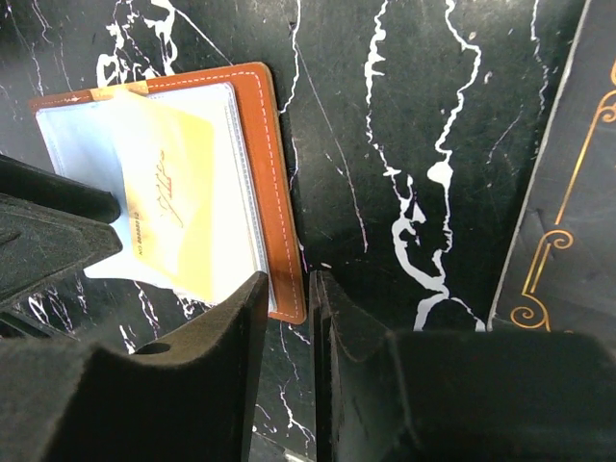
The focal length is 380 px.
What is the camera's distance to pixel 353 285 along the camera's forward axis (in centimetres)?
14.6

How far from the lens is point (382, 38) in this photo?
4.11 inches

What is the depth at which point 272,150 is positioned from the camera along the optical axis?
0.438 ft

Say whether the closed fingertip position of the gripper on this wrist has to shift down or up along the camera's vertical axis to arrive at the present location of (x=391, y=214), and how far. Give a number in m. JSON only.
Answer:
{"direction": "up", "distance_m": 0.024}

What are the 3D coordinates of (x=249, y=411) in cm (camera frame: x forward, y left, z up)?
(10.0, 1.6, -4.7)

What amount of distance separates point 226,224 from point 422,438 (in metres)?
0.129

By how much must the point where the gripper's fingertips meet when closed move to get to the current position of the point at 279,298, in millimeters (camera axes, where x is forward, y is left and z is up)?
(13, 4, -11)

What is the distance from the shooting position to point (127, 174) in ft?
0.567

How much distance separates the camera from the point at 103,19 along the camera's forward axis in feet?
0.502

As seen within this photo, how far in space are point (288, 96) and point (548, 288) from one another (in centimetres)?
9.7

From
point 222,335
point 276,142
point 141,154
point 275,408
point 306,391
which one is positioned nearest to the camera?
point 222,335

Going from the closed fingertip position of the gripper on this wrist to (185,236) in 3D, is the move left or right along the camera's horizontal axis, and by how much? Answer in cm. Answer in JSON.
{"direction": "left", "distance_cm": 4.6}

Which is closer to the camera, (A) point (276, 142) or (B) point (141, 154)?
(A) point (276, 142)

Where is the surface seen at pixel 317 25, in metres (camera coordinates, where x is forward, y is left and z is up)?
(0.112, -0.002, 0.062)

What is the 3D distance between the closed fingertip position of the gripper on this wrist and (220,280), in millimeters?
36

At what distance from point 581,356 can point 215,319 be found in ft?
0.250

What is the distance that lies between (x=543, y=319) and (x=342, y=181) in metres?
0.073

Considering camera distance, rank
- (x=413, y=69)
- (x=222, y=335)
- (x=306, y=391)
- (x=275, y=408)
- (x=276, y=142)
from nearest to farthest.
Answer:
(x=222, y=335)
(x=413, y=69)
(x=276, y=142)
(x=306, y=391)
(x=275, y=408)

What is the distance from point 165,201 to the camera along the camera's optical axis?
0.165 metres

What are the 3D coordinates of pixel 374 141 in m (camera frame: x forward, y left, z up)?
(0.118, -0.021, 0.029)

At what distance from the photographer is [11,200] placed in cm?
13.7

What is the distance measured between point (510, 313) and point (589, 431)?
0.087m

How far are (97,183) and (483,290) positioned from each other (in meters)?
0.183

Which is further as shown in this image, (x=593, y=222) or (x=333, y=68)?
(x=333, y=68)

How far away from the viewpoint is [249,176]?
140 mm

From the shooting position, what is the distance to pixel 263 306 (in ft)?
0.446
